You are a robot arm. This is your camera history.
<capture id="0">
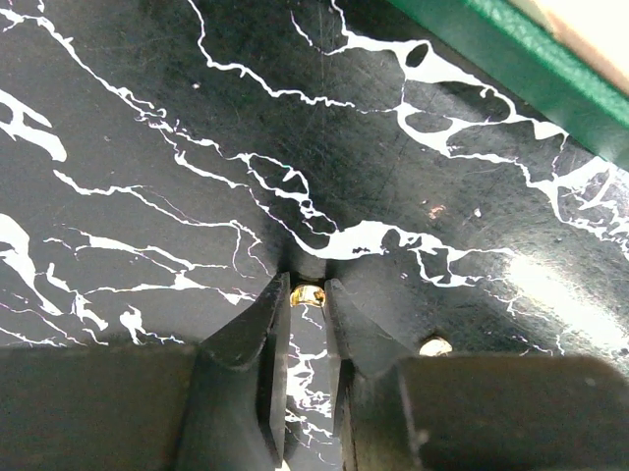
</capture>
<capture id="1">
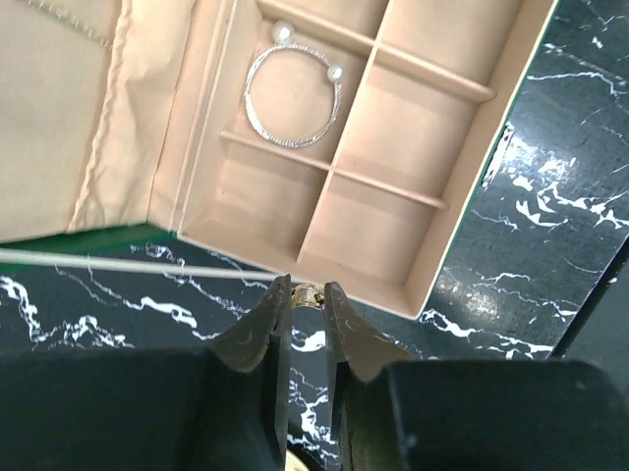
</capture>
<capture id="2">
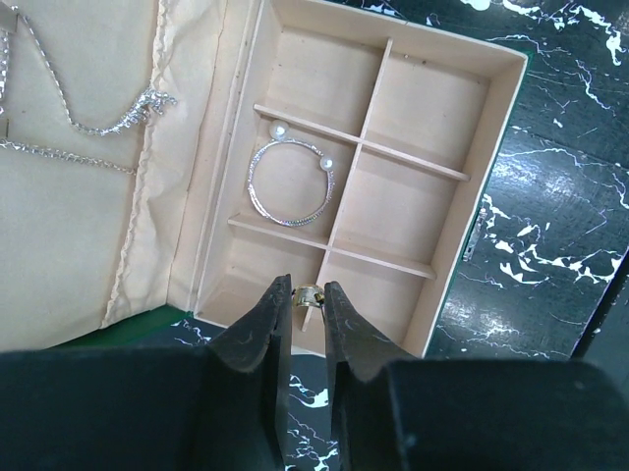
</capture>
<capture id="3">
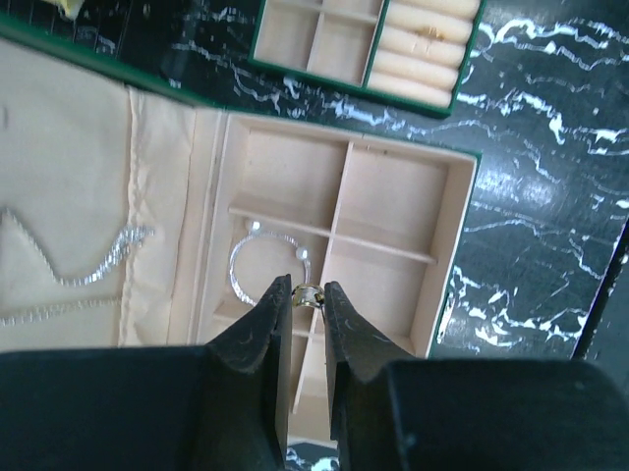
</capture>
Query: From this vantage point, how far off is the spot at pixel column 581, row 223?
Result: 305 millimeters
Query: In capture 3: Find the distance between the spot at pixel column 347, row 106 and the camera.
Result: 303 millimeters
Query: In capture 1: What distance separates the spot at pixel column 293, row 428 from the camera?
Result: 345 millimeters
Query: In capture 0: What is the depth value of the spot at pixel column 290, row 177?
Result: 130 millimeters
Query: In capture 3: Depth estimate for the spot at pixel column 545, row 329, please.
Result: 320 millimeters
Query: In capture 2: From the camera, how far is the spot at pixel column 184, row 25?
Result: 213 millimeters
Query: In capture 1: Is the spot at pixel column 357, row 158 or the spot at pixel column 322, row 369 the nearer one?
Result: the spot at pixel column 357, row 158
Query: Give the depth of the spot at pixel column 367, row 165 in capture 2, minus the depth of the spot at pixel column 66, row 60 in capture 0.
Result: 184 millimeters
